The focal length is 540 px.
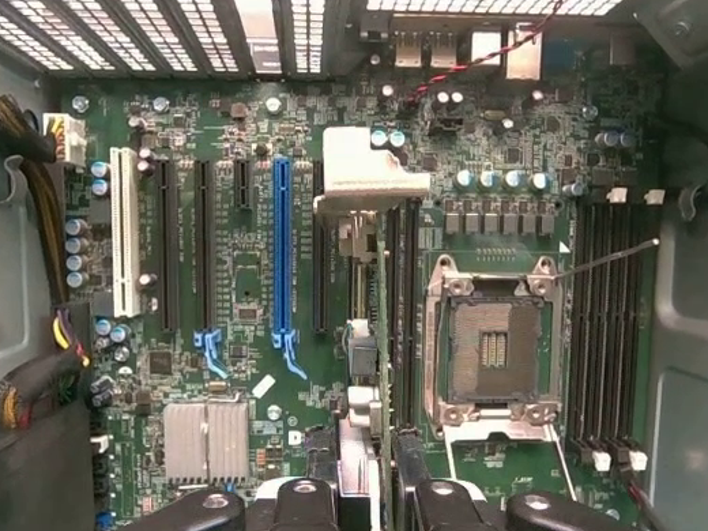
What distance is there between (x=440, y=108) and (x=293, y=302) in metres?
0.129

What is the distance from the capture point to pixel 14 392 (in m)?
0.211

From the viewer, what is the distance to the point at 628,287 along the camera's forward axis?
0.990 feet

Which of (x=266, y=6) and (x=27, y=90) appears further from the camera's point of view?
(x=27, y=90)

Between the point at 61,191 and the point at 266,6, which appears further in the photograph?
the point at 61,191

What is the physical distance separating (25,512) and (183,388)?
98mm

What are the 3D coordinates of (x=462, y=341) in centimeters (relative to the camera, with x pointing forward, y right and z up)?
(29.5, 5.9, -4.2)

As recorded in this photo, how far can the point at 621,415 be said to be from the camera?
30.3 cm

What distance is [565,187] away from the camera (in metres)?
0.297

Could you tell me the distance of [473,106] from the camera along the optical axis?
0.292 metres

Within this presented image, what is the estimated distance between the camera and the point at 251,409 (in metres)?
0.288

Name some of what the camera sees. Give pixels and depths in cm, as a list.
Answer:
- green motherboard (240, 354): 28.5 cm
- square silvery processor socket (492, 345): 29.7 cm

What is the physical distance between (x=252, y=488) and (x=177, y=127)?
0.199m

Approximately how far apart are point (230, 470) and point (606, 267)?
234 millimetres

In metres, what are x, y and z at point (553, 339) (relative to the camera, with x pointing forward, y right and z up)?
(0.300, 0.111, -0.041)

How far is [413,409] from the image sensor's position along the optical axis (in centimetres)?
29.4

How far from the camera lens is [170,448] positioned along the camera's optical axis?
0.279m
